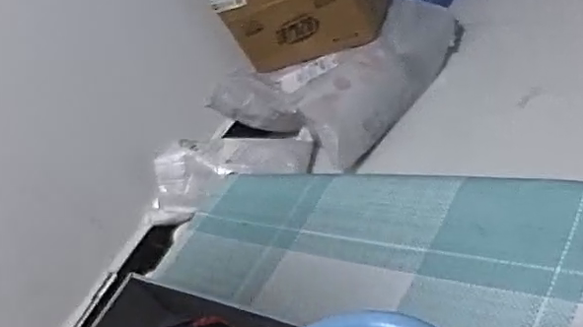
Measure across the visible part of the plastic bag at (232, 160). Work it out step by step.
Physical span ≈ 25.8 cm
Endpoints: (157, 191), (289, 138)
Apparent span = √((289 - 157)² + (191 - 138)²) = 142 px
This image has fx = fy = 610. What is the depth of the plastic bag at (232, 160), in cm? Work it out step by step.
Depth = focal length · physical span / apparent span = 610 · 25.8 / 142 = 110.8 cm
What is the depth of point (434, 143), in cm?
98.1
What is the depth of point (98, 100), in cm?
96.9
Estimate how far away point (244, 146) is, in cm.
104.8
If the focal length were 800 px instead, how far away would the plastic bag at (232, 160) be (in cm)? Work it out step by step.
Depth = focal length · physical span / apparent span = 800 · 25.8 / 142 = 145.4 cm
